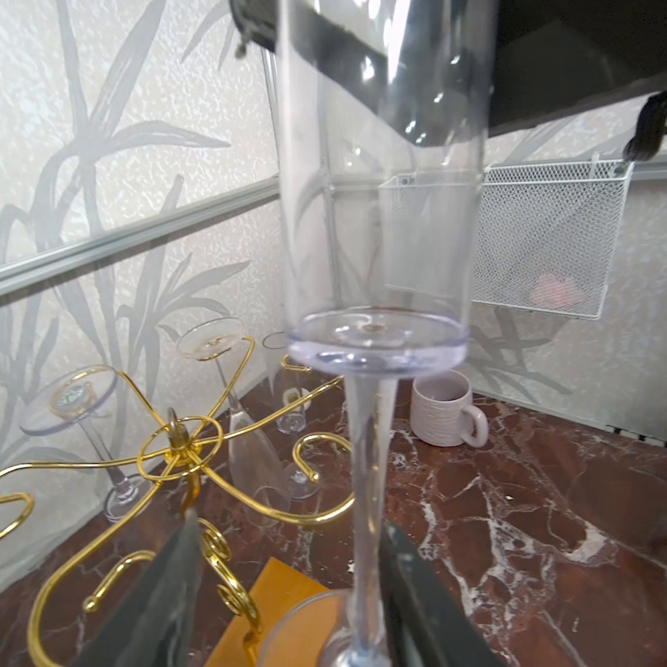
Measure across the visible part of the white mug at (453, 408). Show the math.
Physical size ≈ 10.3 cm
Opposite edges: (411, 407), (479, 409)
Apparent size = sqrt((479 - 411)^2 + (409 - 407)^2) = 68 px
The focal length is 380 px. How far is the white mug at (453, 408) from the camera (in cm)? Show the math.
Depth = focal length * physical size / apparent size = 380 * 10.3 / 68 = 57.6 cm
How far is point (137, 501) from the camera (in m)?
0.335
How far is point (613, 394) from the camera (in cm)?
64.4
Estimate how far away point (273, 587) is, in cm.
46.4
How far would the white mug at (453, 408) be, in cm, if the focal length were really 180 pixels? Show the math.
Depth = focal length * physical size / apparent size = 180 * 10.3 / 68 = 27.3 cm
